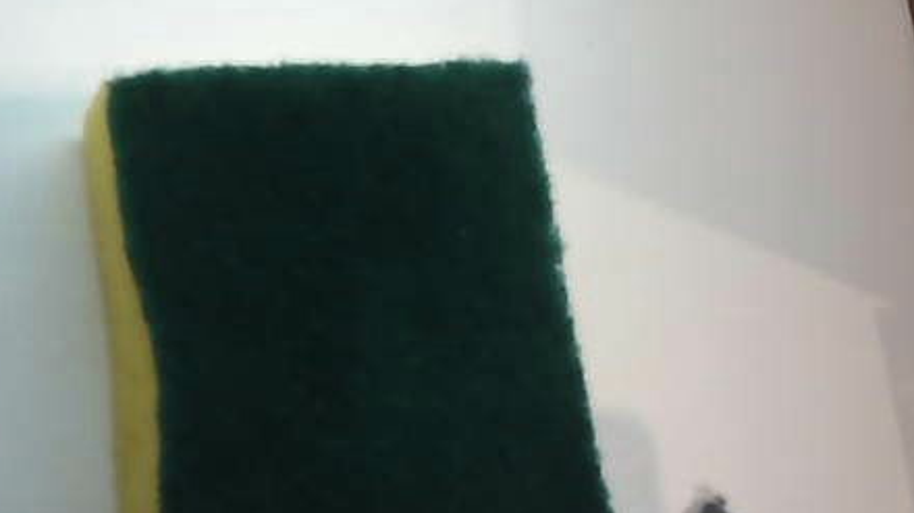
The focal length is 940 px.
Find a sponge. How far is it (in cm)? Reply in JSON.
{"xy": [360, 470], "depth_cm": 12.9}
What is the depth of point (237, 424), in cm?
12.3
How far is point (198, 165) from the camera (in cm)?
12.9
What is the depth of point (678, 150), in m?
0.206
